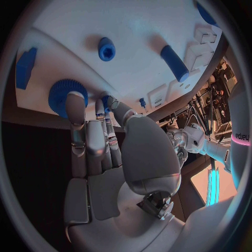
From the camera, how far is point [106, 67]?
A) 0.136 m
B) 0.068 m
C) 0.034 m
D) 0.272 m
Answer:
B
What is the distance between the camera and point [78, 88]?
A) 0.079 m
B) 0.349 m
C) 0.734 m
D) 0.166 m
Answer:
A
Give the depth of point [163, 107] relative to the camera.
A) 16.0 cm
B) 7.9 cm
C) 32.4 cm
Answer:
C
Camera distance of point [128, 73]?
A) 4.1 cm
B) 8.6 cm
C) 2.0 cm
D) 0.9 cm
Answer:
B
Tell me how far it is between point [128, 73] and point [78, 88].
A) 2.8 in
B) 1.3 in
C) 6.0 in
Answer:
A
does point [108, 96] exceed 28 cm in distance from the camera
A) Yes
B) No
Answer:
B
